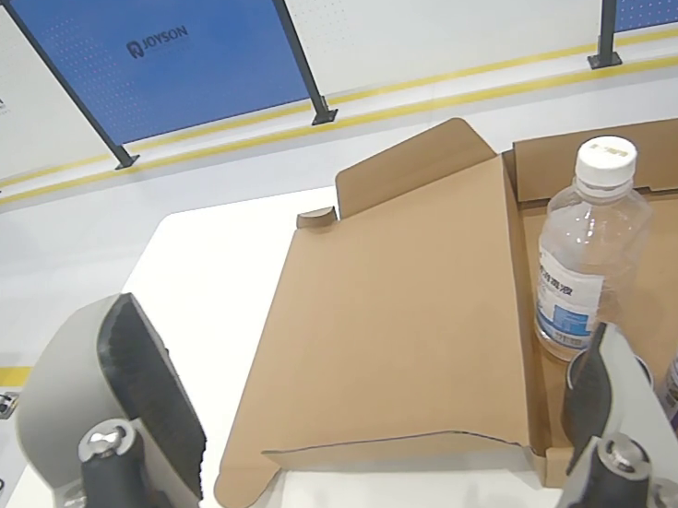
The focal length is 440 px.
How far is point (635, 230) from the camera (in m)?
0.254
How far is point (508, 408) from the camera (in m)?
0.291
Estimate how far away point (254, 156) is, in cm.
240.7
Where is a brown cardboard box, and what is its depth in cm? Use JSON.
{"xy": [399, 343], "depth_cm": 37.2}
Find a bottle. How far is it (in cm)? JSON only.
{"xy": [596, 225], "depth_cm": 25.3}
